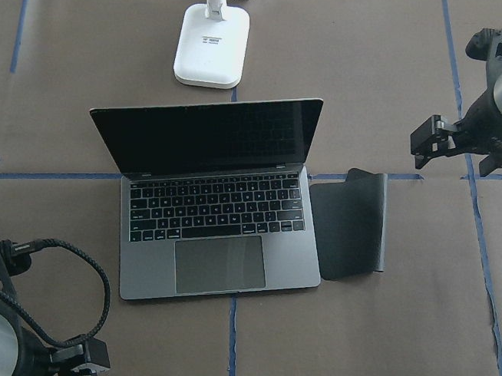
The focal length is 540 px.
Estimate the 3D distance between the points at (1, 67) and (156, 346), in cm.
59.1
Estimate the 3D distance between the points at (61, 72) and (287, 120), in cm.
42.3
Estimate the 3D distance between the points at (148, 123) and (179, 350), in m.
0.379
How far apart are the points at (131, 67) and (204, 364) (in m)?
0.551
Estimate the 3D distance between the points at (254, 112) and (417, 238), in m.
0.343
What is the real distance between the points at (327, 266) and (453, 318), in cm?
20.5
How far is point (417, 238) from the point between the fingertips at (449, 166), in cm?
15.7
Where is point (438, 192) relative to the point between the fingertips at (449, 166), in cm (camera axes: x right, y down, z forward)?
4.0, 2.3, 15.3
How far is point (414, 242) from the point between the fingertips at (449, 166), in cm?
16.0
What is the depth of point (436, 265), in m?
0.849
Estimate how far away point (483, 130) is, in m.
0.594
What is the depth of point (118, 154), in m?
0.902
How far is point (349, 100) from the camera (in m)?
0.951
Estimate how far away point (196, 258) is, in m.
0.832
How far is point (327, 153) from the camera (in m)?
0.916
